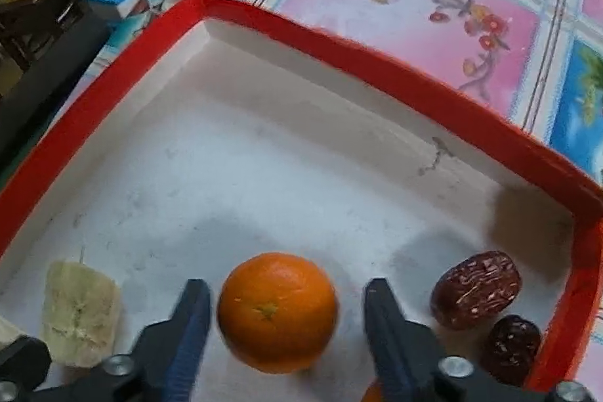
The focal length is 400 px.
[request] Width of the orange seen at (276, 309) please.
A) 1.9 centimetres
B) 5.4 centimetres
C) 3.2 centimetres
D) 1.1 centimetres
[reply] C
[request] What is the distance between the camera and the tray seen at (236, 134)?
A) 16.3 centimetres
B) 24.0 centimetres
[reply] A
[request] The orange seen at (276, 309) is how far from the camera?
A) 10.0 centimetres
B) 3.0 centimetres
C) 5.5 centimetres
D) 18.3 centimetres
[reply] A
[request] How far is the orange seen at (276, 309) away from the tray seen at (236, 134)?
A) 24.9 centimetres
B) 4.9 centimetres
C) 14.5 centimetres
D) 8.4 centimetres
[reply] D
